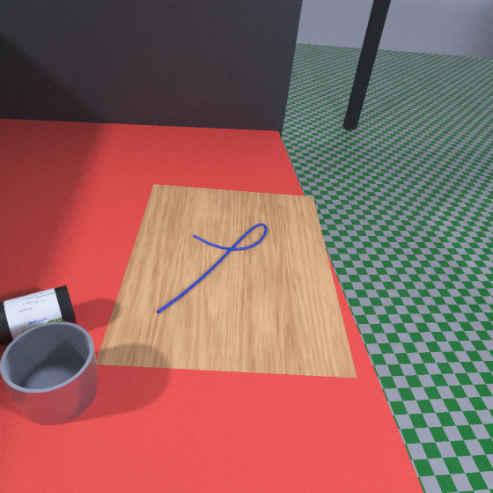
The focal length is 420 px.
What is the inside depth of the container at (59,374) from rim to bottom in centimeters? 6.2
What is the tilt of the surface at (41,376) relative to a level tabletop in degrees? 0
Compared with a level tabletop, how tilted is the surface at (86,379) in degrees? 88
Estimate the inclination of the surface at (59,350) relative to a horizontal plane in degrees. 86
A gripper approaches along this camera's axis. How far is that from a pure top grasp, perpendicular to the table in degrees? 52
